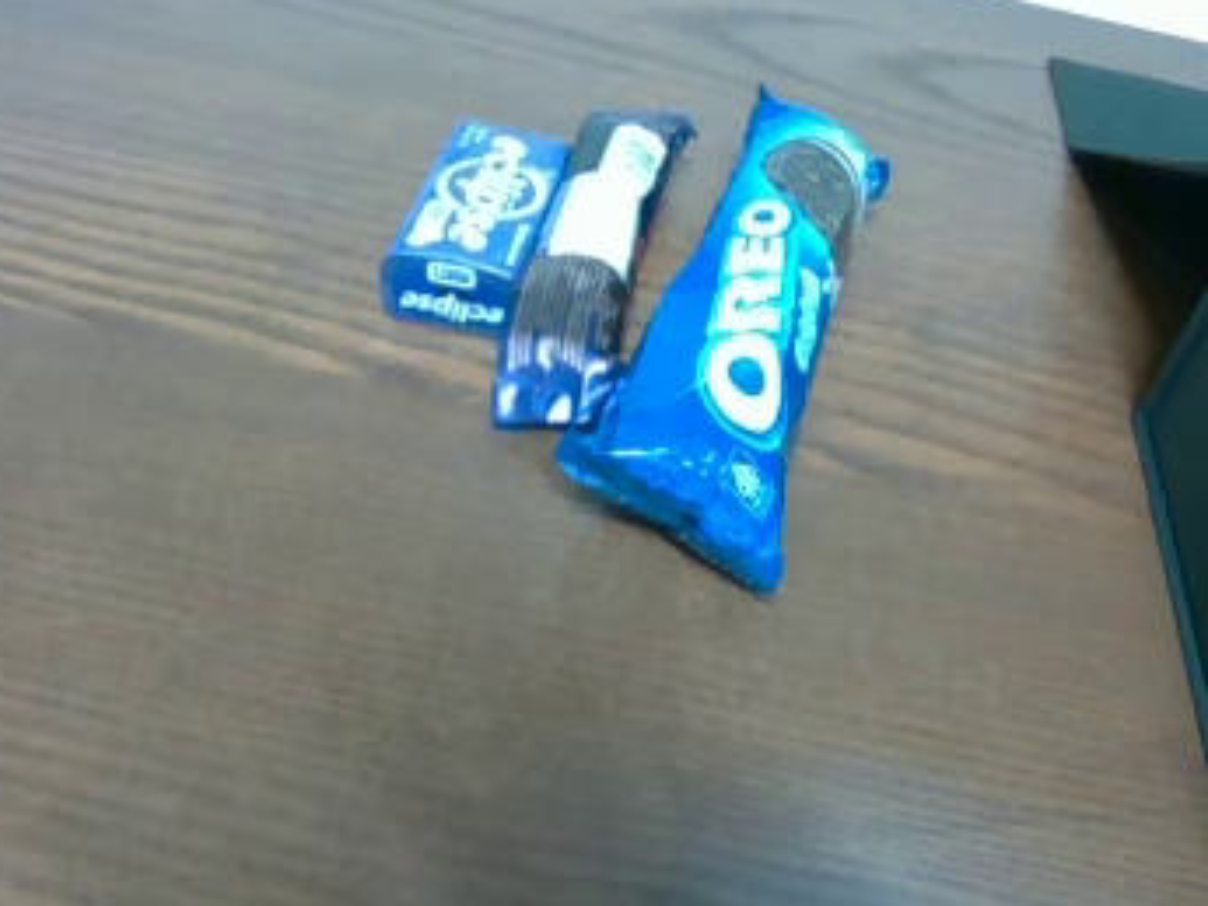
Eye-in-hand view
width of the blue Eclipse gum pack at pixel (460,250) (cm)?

3.6

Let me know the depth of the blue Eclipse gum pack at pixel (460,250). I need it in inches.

12.2

